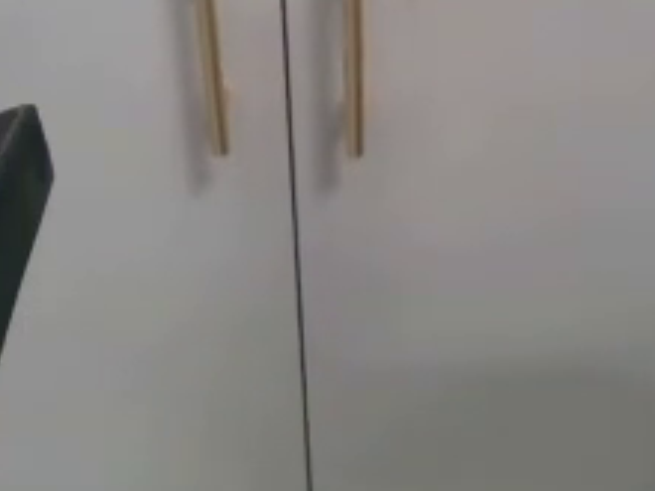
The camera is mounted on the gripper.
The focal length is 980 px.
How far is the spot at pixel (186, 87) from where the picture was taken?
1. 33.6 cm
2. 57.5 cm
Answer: 2.
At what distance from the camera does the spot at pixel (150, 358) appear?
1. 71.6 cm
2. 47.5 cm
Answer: 1.
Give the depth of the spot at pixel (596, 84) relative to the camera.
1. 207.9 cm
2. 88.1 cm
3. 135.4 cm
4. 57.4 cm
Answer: 4.
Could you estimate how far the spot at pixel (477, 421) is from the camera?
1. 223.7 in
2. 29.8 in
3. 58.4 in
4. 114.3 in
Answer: 2.
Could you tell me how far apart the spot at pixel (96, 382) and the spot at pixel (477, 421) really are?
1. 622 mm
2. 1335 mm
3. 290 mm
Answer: 3.
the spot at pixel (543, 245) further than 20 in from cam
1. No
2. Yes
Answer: 2.
